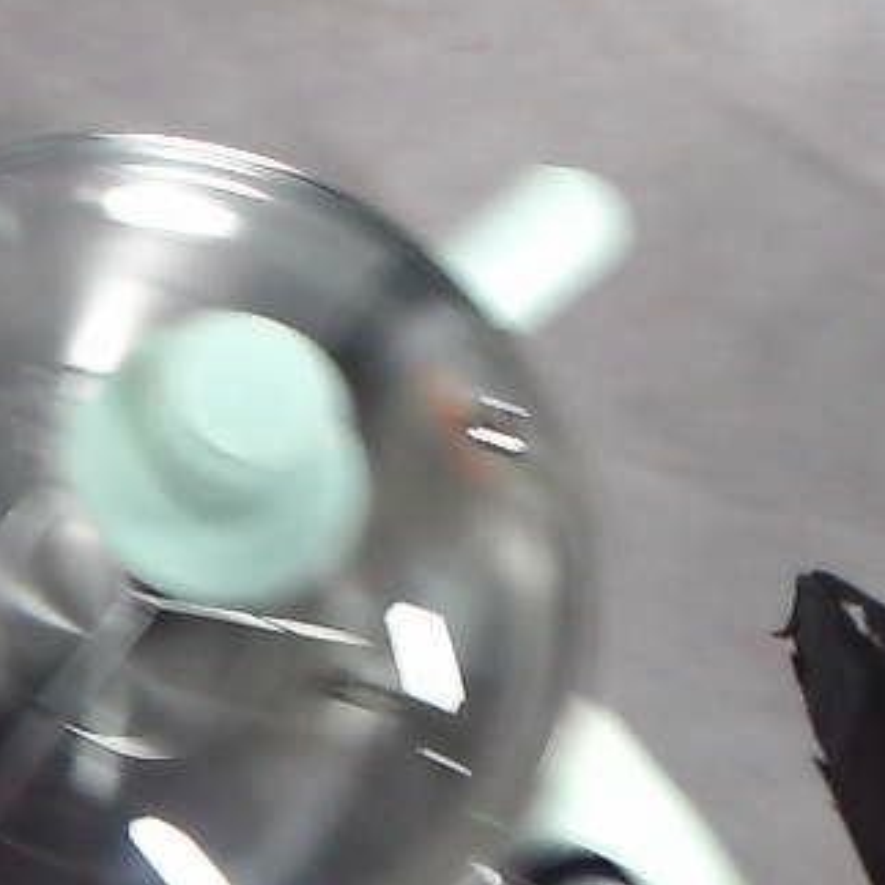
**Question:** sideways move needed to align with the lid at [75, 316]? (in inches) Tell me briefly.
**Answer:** It's 2.2 in to the left.

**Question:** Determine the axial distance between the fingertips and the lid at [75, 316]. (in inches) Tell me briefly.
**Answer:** 4.9 in from the fingertips.

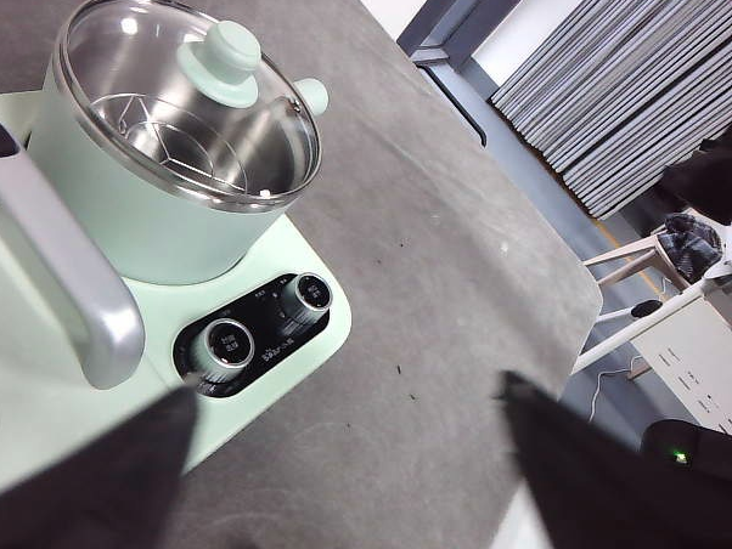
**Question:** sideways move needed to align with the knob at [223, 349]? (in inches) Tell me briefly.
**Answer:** It's 3.0 in to the left.

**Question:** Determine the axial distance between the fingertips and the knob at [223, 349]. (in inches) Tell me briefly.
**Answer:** 6.8 in from the fingertips.

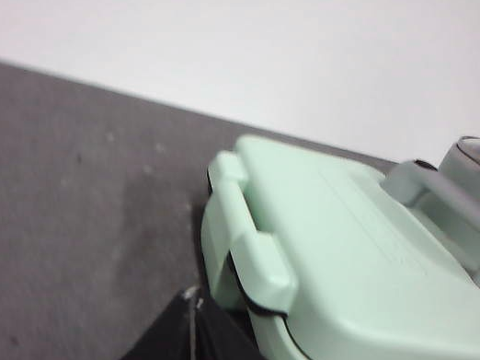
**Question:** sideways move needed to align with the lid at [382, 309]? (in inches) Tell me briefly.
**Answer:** It's 3.9 in to the right.

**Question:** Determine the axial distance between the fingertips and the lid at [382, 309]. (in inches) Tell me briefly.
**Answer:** 3.3 in from the fingertips.

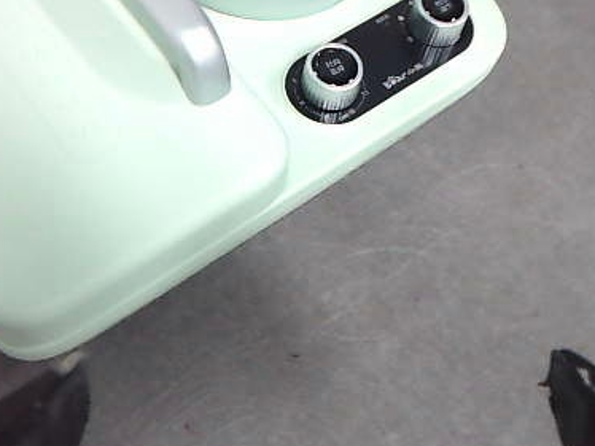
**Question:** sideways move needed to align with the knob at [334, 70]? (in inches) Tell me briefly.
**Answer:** It's 0.3 in to the right.

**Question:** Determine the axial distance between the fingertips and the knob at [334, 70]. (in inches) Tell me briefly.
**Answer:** 11.5 in from the fingertips.

